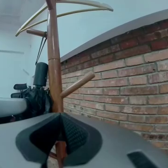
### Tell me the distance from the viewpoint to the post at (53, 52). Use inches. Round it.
about 6 inches

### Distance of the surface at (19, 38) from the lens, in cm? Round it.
about 116 centimetres

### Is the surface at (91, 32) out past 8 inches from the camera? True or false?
true

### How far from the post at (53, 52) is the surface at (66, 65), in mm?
about 659 millimetres

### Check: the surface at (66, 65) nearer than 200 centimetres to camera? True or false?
true

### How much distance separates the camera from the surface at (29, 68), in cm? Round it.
about 146 centimetres

